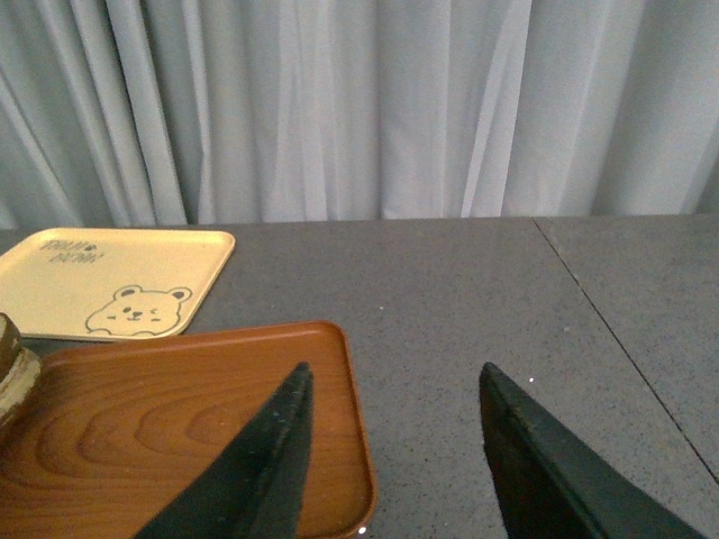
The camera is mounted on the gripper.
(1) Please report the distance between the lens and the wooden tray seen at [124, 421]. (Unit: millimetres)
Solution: ~380 mm
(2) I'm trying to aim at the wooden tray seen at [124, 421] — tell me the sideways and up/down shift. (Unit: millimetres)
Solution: 211 mm to the left / 230 mm down
